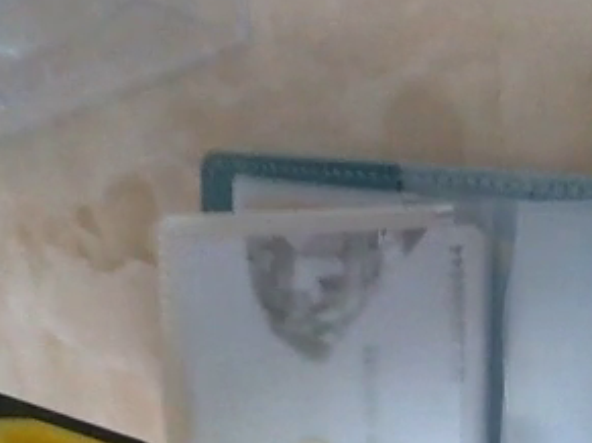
Input: Tell me if pixel (x=505, y=175) is nearer to the camera than 10 cm.
Output: No.
Input: From where the camera is, is pixel (x=226, y=244) the more distant one compared to pixel (x=135, y=403)?
Output: No.
Input: Could you work out the distance between pixel (x=228, y=240) and pixel (x=135, y=403)? (Unit: centimetres) No need to be exact. Reply in plain English.
Output: I'd say 12 cm.
Input: Pixel (x=214, y=441) — depth? (Unit: centimetres) No need to be exact. Reply in plain English.
Output: Approximately 13 cm.
Input: Which is farther out, pixel (x=318, y=389) or pixel (x=332, y=25)? Reply in plain English.
Output: Pixel (x=332, y=25) is deeper.
